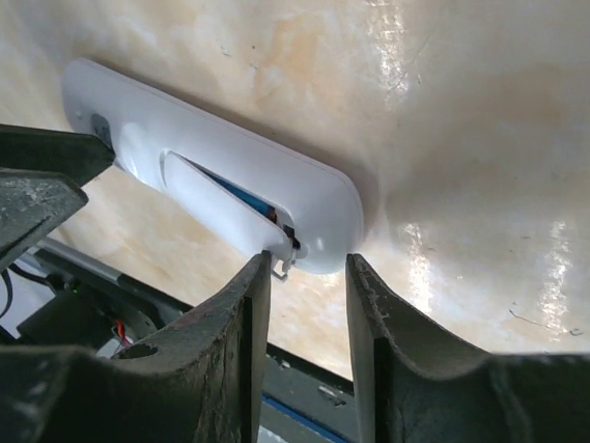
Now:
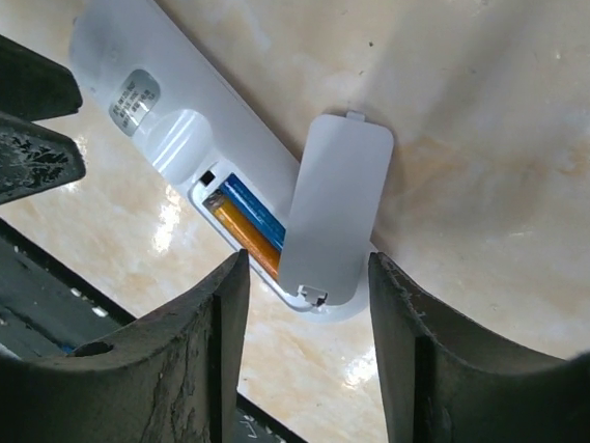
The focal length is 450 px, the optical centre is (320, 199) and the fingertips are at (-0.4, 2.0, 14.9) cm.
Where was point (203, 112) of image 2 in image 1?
[134, 120]
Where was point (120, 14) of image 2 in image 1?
[71, 82]
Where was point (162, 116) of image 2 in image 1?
[122, 141]
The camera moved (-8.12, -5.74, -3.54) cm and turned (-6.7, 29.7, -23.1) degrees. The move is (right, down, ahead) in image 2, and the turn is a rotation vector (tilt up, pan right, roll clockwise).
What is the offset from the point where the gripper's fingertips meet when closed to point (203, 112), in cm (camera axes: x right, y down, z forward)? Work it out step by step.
In image 1: (134, 120)
Lens distortion: small
Corrected for the turn = (134, 120) rotated by (6.7, -29.7, 23.1) degrees = (-171, -153)
Shift in x = -171 - 203 = -374 px
Pixels from centre = -171 - 320 = -491 px
Depth = (focal length × move right - pixels from centre × move ahead) / shift = (450 × (-8.12) - (-491) × (-3.54)) / (-374) = (-3654 - 1738.14) / (-374) = -5392.14 / (-374) = 14.4 cm
Right of the camera = (x - centre x) × depth / focal length = (203 - 320) × 14.4 / 450 = -3.7 cm
Down from the camera = (y - centre y) × depth / focal length = (112 - 199) × 14.4 / 450 = -2.8 cm
Offset = (right, down, depth) - fingertips = (-3.7, -2.8, 14.4) - (-0.4, 2.0, 14.9) = (-3.3, -4.8, -0.5) cm
Between the fingers? no
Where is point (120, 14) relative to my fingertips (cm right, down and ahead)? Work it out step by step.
In image 1: (71, 82)
Lens distortion: small
Corrected for the turn = (71, 82) rotated by (6.7, -29.7, 23.1) degrees = (-291, -293)
Shift in x = -291 - 120 = -411 px
Pixels from centre = -291 - 320 = -611 px
Depth = (focal length × move right - pixels from centre × move ahead) / shift = (450 × (-8.12) - (-611) × (-3.54)) / (-411) = (-3654 - 2162.94) / (-411) = -5816.94 / (-411) = 14.2 cm
Right of the camera = (x - centre x) × depth / focal length = (120 - 320) × 14.2 / 450 = -6.3 cm
Down from the camera = (y - centre y) × depth / focal length = (14 - 199) × 14.2 / 450 = -5.8 cm
Offset = (right, down, depth) - fingertips = (-6.3, -5.8, 14.2) - (-0.4, 2.0, 14.9) = (-5.9, -7.8, -0.7) cm
Between the fingers? no
